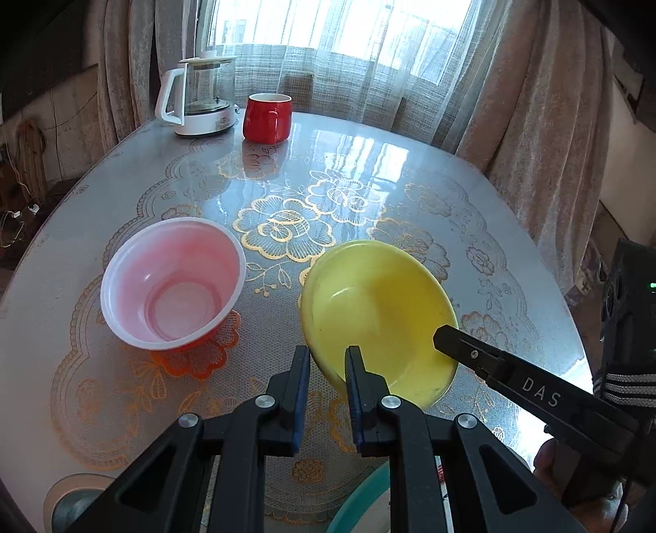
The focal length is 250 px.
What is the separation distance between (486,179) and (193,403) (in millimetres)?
840

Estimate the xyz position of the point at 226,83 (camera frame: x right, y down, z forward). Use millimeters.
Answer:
(-350, -715, 621)

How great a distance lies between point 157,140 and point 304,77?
1.981 ft

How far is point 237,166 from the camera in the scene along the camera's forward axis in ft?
1.106

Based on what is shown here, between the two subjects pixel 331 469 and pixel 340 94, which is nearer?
pixel 331 469

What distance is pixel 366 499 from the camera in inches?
4.65

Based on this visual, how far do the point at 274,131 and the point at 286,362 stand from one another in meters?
0.379

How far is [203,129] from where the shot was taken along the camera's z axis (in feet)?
1.199

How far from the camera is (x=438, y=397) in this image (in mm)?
137

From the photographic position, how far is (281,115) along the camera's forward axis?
13.90 inches

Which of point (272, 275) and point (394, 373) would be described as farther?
point (272, 275)

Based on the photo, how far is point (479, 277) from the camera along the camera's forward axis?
1.002 ft

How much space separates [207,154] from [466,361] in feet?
1.464

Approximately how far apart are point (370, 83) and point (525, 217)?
733 millimetres

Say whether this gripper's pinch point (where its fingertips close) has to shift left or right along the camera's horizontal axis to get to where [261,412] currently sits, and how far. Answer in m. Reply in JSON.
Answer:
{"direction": "left", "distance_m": 0.020}

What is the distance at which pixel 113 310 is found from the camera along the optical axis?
128mm

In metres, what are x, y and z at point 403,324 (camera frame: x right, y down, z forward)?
(0.059, 0.029, 0.186)

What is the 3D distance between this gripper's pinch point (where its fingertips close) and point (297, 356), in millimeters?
26

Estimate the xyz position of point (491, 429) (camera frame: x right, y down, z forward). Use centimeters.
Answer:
(16.5, 14.3, 18.0)

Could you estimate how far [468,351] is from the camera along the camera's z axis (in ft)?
0.441

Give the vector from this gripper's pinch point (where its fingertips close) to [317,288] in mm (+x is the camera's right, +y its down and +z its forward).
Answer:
(-5, -33, 30)

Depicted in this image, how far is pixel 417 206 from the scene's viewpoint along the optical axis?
1.214 feet

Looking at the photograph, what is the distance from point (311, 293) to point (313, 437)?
107 mm

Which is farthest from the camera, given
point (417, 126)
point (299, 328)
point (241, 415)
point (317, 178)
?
point (417, 126)

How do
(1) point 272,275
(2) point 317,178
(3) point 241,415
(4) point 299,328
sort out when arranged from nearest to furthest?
(3) point 241,415, (4) point 299,328, (1) point 272,275, (2) point 317,178

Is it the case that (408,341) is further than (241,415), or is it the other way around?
(408,341)

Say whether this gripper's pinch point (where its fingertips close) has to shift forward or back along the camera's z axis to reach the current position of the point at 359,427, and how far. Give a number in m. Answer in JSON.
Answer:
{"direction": "back", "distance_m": 0.059}
